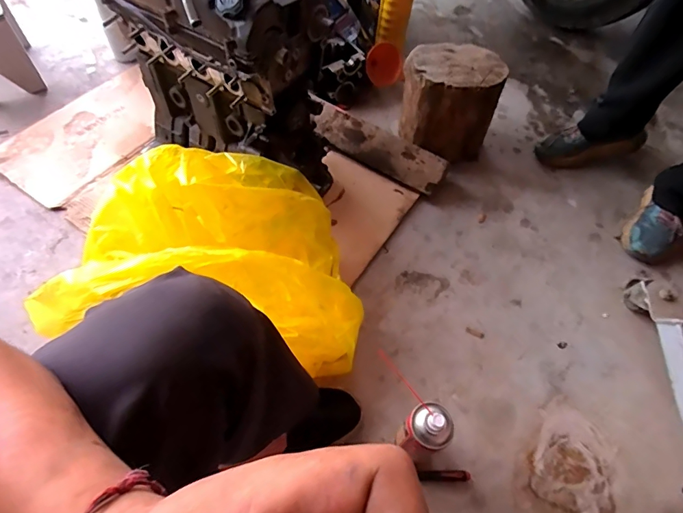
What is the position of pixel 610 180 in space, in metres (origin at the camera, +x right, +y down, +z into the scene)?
(0.712, -0.202, 1.137)

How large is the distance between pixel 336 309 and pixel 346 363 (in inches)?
3.77

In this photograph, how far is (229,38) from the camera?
24.91 inches

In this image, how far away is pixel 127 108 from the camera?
1211 mm

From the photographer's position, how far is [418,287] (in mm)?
905

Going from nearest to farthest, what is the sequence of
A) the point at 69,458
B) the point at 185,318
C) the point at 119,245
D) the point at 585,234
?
the point at 69,458 → the point at 185,318 → the point at 119,245 → the point at 585,234

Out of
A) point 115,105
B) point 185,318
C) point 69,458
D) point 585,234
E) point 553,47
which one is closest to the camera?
point 69,458

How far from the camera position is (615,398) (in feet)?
2.63

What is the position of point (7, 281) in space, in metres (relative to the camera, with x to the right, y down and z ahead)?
(-0.680, 0.051, 0.873)

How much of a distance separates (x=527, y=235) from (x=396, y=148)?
1.217ft

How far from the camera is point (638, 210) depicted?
3.316ft

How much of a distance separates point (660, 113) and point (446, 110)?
78.8 cm

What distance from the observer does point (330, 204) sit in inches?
40.12

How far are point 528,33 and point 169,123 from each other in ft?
4.19

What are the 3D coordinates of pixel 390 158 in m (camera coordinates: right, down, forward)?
(0.118, -0.237, 1.043)

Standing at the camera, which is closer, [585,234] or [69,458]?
[69,458]

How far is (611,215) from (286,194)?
0.81 meters

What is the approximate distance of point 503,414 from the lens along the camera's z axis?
76.5 centimetres

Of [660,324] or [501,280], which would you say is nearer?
[660,324]

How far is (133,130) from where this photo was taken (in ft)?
3.71

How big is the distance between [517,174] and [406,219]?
0.33 meters

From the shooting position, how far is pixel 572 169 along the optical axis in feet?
3.71
